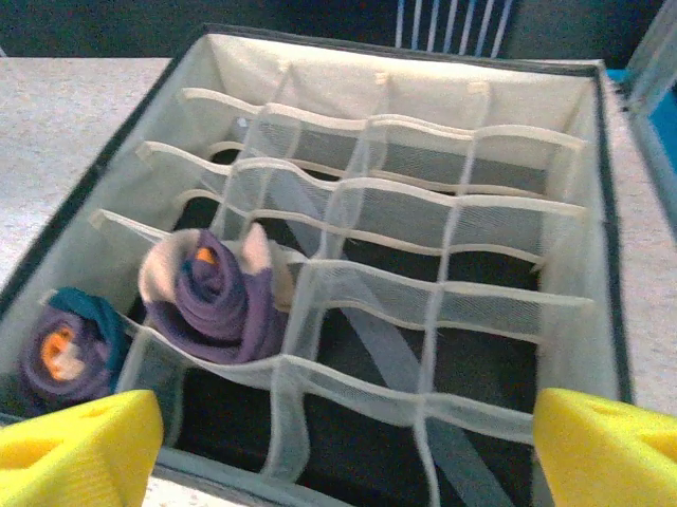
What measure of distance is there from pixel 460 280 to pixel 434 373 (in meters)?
0.077

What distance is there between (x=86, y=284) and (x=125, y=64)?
0.365 meters

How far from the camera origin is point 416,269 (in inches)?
12.71

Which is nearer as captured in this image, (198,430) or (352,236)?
(198,430)

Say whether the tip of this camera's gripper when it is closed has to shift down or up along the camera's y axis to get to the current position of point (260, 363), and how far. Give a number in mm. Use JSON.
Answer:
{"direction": "down", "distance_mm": 20}

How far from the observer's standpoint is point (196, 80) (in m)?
0.344

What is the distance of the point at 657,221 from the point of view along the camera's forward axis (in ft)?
1.154

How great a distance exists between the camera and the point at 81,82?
48.9 centimetres

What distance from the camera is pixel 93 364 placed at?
212 millimetres

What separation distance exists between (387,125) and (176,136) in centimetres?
16.8

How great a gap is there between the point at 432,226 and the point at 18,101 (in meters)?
0.497

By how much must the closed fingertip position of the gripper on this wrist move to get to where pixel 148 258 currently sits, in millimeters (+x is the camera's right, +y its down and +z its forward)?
(-104, -34, 128)

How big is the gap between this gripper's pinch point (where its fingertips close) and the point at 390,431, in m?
0.188

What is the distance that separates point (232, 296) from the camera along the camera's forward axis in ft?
0.722

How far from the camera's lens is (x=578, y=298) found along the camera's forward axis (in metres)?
0.218

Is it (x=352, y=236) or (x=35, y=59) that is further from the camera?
(x=35, y=59)

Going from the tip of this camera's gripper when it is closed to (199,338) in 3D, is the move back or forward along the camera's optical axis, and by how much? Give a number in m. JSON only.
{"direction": "forward", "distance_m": 0.132}

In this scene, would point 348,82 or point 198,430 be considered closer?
point 198,430

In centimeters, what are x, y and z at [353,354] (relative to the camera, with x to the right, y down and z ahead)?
(1.0, 6.8, 29.0)

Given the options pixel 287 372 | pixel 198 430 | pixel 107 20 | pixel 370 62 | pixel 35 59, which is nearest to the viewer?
pixel 287 372

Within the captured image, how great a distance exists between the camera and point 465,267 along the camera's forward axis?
323 mm

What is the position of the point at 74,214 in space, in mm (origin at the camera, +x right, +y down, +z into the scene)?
(-163, -26, 251)

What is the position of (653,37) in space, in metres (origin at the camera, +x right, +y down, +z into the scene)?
(0.328, -0.231, 0.430)

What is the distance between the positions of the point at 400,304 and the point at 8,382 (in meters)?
0.223

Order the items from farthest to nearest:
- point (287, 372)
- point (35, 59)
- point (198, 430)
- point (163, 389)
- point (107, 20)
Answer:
point (35, 59), point (107, 20), point (198, 430), point (163, 389), point (287, 372)

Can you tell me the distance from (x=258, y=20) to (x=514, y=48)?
0.287m

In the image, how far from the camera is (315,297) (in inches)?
10.89
